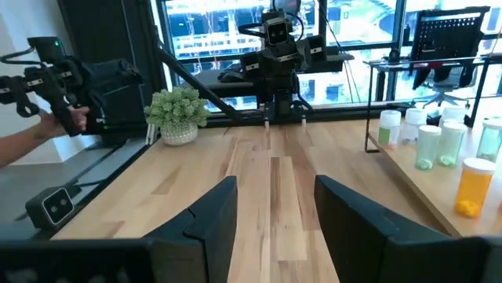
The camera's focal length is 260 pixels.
Prompt: Can you tell how far the white cap at <478, 165> is from the camera?
Response: Depth: 10.1 inches.

Prompt: What's the horizontal offset of the white cap at <478, 165> from the tool tip in this view?
Response: Approximately 8.5 inches right.

